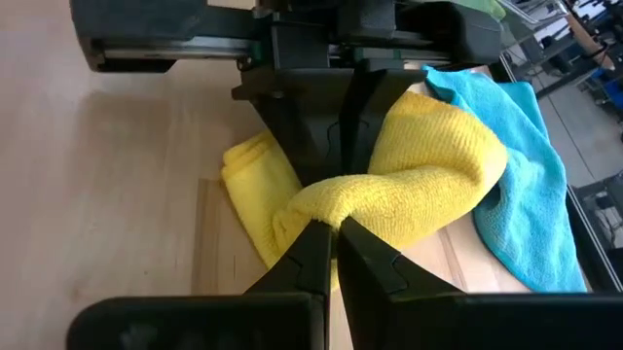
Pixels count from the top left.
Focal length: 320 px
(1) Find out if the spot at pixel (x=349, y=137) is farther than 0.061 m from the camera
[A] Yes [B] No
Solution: A
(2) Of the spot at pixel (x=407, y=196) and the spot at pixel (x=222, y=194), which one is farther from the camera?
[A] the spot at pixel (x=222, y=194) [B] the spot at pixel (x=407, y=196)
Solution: A
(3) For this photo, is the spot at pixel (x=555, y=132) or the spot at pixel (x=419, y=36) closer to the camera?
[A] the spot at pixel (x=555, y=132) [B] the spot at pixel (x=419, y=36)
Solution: B
